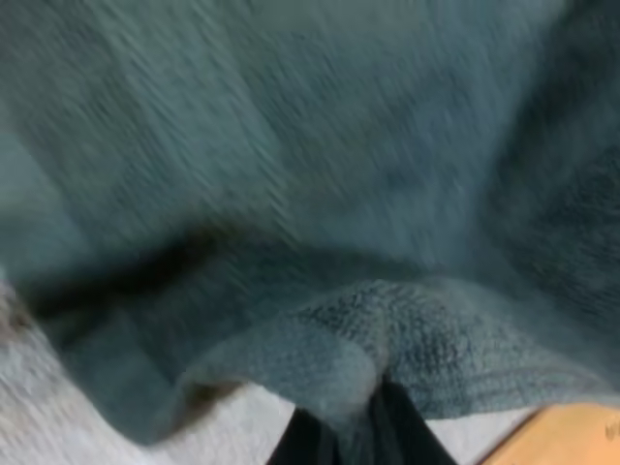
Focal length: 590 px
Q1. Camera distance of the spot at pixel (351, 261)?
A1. 0.138 metres from the camera.

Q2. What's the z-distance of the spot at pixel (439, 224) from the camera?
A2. I'd say 0.153 metres.

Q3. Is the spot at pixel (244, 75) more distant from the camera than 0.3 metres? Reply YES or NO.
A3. NO.

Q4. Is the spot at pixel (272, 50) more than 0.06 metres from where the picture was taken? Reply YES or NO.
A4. YES.

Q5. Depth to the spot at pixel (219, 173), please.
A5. About 0.116 metres from the camera.

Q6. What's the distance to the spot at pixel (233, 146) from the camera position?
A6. Depth: 0.117 metres.

